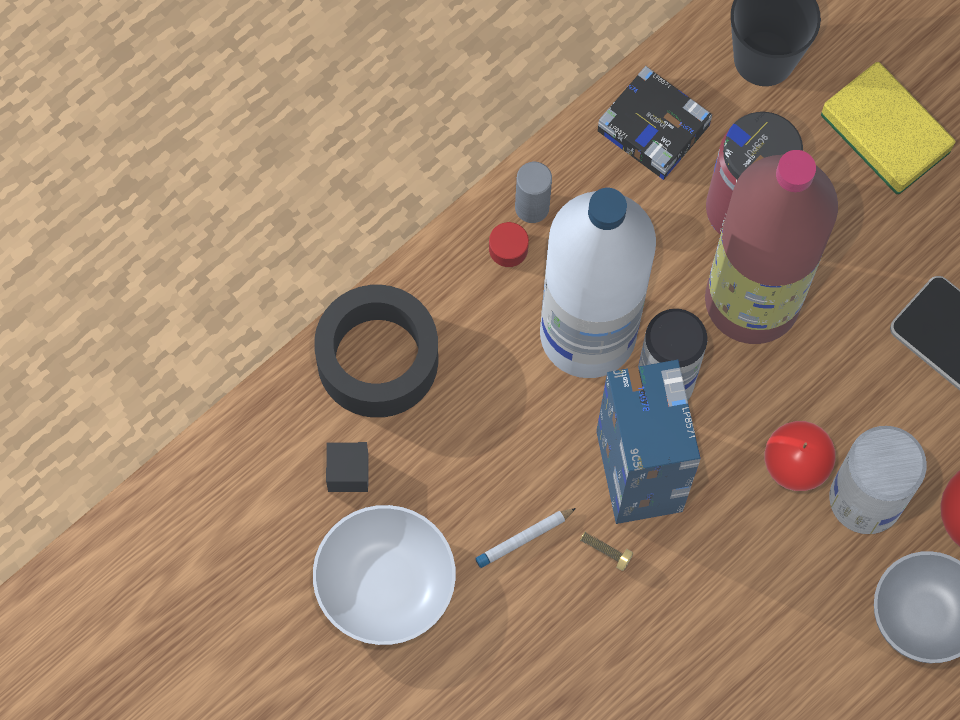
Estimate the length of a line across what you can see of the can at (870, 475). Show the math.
Actual size: about 6.4 cm
Endpoints: (845, 458), (909, 501)
Apparent size = sqrt((909 - 845)^2 + (501 - 458)^2) = 77 px
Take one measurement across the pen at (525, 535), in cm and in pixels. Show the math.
Actual size: about 10.1 cm
Endpoints: (477, 563), (575, 508)
Apparent size = sqrt((575 - 477)^2 + (563 - 508)^2) = 112 px
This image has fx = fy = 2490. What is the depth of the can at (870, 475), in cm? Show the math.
Distance = focal length * actual size / apparent size = 2490 * 6.4 / 77 = 207.0 cm
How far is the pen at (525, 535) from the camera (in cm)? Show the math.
Distance = focal length * actual size / apparent size = 2490 * 10.1 / 112 = 224.5 cm
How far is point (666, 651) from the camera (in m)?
2.17
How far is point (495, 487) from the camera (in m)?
2.22
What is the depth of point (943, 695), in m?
2.16
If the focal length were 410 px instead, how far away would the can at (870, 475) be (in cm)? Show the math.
Distance = focal length * actual size / apparent size = 410 * 6.4 / 77 = 34.1 cm
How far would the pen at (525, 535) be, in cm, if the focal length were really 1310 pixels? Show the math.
Distance = focal length * actual size / apparent size = 1310 * 10.1 / 112 = 118.1 cm
